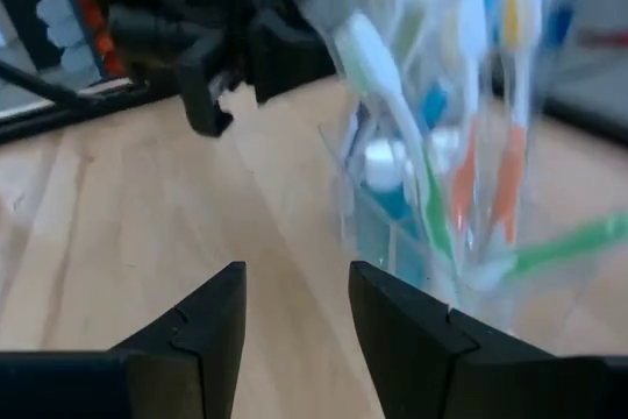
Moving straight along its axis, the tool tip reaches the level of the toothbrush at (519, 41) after 9.7 centimetres.
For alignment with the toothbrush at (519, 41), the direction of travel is right.
